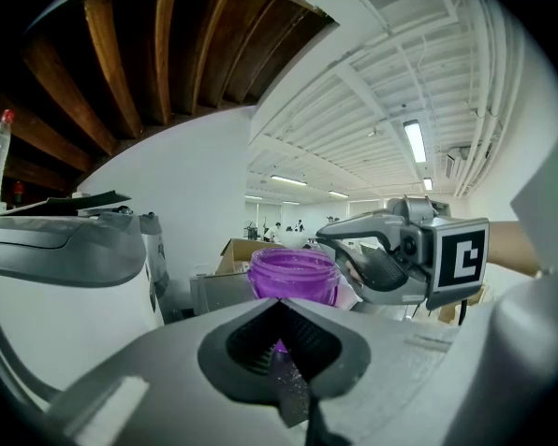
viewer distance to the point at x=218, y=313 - 7.2 centimetres
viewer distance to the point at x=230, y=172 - 144.9 centimetres
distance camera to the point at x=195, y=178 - 121.7 centimetres
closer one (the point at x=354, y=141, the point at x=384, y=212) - The point at x=384, y=212
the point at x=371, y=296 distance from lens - 11.0 centimetres
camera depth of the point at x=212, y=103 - 108.0 centimetres
